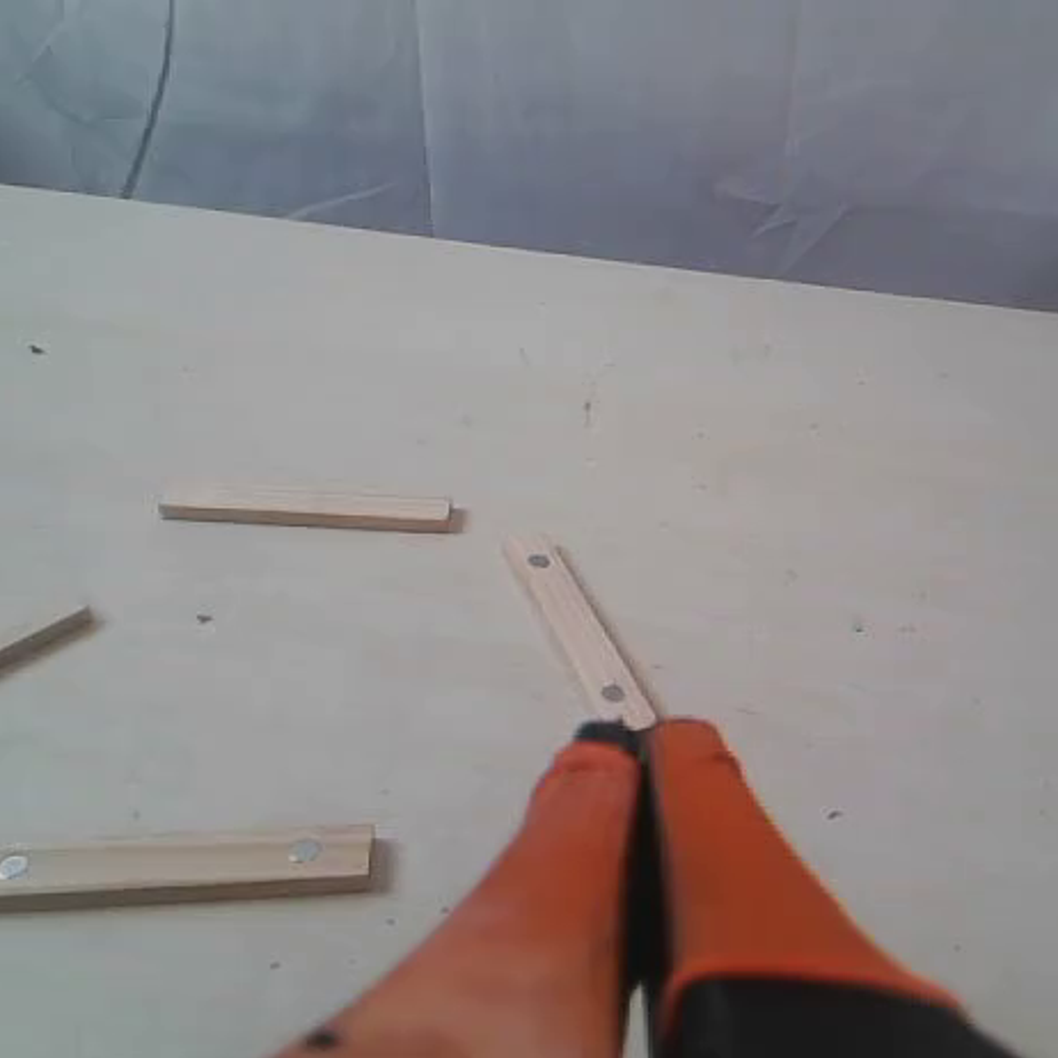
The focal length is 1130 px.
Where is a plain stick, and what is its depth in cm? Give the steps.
Position in the image: (305, 511)
Edge pixels: (163, 500), (452, 515)
Size in the image = sqrt((452 - 163)**2 + (515 - 500)**2) = 289 px
True size ~ 11.3 cm
Distance from the camera = focal length * true size / size in the image = 1130 * 11.3 / 289 = 44.2 cm
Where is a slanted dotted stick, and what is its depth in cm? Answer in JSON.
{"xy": [580, 630], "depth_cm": 40.6}
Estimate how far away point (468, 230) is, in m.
0.857
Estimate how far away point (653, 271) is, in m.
0.689
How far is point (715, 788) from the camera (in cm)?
9.9
